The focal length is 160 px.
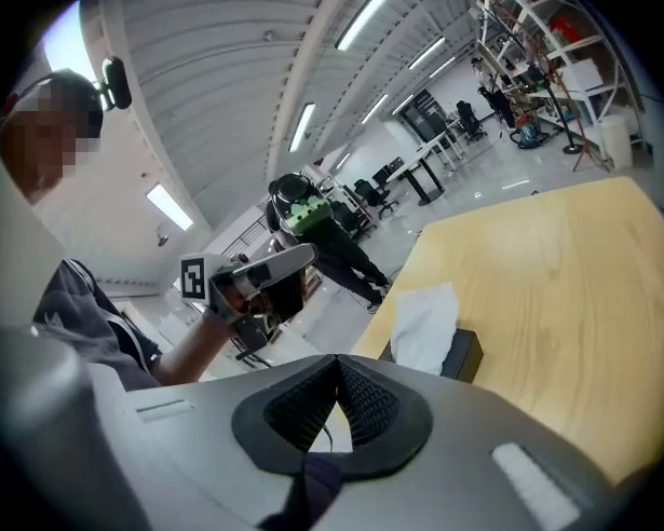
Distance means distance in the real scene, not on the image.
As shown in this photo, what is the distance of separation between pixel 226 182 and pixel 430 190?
156.51 inches

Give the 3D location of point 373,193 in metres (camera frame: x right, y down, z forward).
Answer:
(1.039, -1.847, 3.940)

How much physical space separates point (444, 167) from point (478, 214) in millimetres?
4363

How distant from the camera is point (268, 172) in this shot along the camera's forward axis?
3560 millimetres

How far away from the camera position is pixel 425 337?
17.4 cm

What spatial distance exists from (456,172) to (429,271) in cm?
369.6

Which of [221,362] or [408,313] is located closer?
[408,313]

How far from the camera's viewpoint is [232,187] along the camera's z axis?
2885 mm

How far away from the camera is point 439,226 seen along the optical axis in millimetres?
456

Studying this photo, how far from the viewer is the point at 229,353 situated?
2.52 meters

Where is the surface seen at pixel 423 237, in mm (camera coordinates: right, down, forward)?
(297, -92, 485)

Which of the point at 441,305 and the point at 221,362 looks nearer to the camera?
the point at 441,305

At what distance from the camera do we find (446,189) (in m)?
2.39

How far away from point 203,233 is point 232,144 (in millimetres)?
2067

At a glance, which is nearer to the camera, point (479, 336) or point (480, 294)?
point (479, 336)

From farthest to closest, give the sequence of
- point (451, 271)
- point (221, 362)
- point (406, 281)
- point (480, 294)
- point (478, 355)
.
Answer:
point (221, 362) → point (406, 281) → point (451, 271) → point (480, 294) → point (478, 355)

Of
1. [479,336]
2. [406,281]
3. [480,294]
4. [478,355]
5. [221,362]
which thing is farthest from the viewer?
[221,362]

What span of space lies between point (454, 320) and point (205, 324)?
1.069 ft

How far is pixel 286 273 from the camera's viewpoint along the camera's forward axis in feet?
0.61

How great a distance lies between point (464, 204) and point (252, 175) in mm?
3895

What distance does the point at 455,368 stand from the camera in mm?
126

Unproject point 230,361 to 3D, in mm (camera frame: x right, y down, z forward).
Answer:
(-1765, 1626, 2301)

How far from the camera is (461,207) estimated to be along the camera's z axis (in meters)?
1.70
